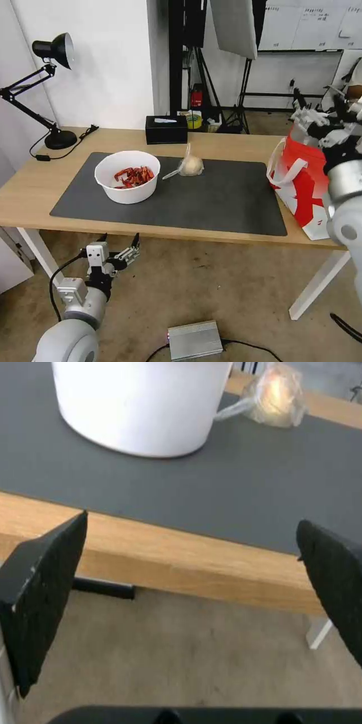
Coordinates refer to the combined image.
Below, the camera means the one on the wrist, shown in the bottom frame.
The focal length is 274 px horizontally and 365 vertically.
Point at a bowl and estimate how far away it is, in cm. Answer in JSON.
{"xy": [140, 387], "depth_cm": 25.2}
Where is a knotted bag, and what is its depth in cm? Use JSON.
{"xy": [277, 396], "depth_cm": 43.4}
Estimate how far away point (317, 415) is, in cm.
60.3
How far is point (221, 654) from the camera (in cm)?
107.1
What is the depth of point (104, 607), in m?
1.118
